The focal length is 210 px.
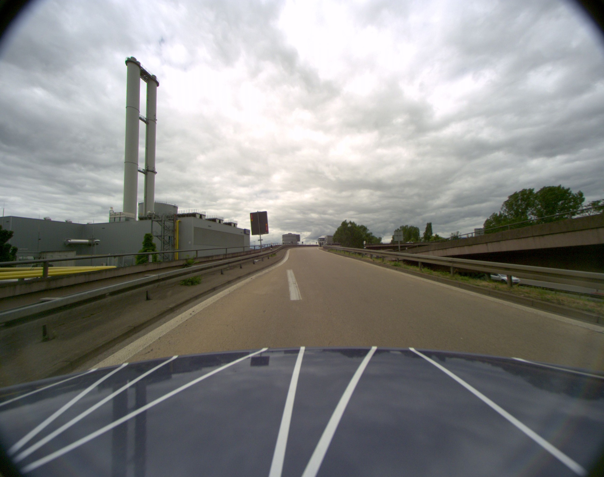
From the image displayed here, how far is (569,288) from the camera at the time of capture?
14.6 feet

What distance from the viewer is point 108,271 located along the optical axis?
1429cm

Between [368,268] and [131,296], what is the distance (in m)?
11.1

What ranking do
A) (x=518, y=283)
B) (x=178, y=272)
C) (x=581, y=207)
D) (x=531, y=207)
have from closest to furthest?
(x=518, y=283) < (x=178, y=272) < (x=581, y=207) < (x=531, y=207)

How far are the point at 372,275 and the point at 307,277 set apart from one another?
120 inches

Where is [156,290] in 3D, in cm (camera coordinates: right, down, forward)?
(-342, 115, 494)

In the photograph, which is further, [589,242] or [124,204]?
[124,204]

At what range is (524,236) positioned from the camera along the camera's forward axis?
11.4 m

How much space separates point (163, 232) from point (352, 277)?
199 ft

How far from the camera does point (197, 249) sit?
60916 millimetres

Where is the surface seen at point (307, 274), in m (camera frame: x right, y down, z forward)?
(0.23, 1.69, 10.78)

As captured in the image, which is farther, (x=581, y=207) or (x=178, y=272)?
(x=581, y=207)

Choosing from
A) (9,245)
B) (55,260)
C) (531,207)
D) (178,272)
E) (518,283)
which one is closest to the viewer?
(518,283)

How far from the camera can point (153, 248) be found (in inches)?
814

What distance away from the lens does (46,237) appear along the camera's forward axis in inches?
2343

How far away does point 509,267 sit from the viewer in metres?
16.9

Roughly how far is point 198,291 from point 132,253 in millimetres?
74804

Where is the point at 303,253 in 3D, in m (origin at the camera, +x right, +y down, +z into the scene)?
(0.07, 1.55, 26.04)

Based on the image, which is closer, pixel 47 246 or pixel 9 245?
pixel 9 245

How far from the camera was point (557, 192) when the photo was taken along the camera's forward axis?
61.1 m

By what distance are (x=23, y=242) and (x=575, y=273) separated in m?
98.6

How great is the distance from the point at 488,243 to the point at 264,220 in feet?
49.0

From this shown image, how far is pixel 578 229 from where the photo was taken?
910cm
